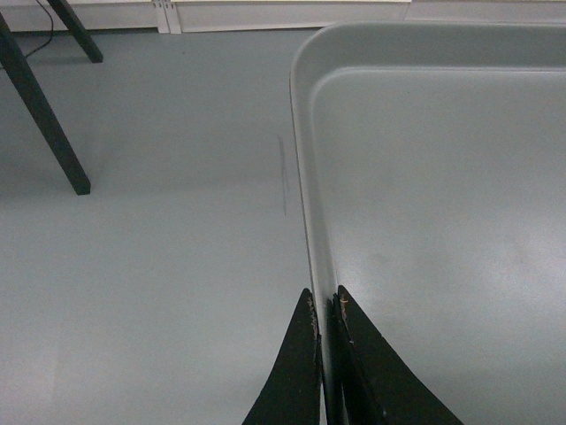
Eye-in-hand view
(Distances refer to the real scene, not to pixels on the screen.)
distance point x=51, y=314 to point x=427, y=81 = 100.5 centimetres
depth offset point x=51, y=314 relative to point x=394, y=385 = 80.3 centimetres
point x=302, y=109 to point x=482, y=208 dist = 7.4 centimetres
